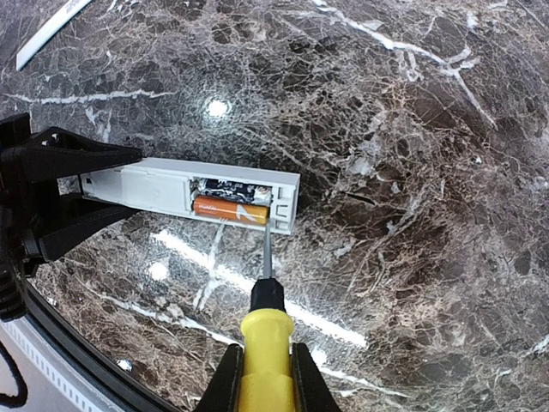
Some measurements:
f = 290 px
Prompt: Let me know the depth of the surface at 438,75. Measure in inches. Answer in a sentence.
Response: In camera coordinates, the surface at 438,75 has a depth of 5.9 in.

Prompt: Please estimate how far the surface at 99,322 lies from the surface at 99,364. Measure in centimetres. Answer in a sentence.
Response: In the real scene, the surface at 99,322 and the surface at 99,364 are separated by 5.3 cm, point to point.

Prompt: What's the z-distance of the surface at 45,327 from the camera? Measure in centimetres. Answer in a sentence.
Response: The range from the camera to the surface at 45,327 is 24.9 cm.

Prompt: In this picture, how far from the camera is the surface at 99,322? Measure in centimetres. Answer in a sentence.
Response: The estimated depth of the surface at 99,322 from the camera is 22.5 cm.

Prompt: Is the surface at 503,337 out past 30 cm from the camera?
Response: nope

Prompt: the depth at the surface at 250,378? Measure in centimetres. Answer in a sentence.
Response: In camera coordinates, the surface at 250,378 has a depth of 7.0 cm.

